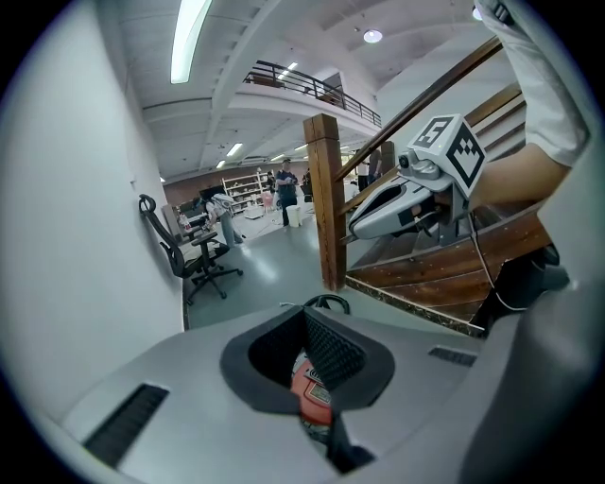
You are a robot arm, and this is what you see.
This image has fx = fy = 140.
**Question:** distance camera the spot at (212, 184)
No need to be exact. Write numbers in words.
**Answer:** five hundred twenty-two centimetres

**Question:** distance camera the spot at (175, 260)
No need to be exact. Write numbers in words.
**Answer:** one hundred three centimetres

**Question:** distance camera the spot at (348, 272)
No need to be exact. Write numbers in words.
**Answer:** one hundred eighteen centimetres

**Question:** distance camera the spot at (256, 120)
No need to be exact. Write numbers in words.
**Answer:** two hundred eighty-four centimetres

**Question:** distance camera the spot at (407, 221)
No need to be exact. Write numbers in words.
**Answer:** fourteen centimetres

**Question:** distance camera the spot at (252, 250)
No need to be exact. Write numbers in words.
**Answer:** two hundred twenty-five centimetres

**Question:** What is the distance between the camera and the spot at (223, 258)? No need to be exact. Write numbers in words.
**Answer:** two hundred eleven centimetres

